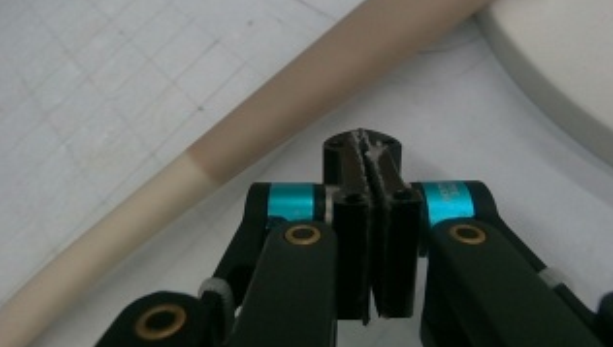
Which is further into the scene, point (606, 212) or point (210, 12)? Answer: point (210, 12)
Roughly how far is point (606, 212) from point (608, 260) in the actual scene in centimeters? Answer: 1.2cm
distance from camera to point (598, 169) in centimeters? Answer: 10.4cm
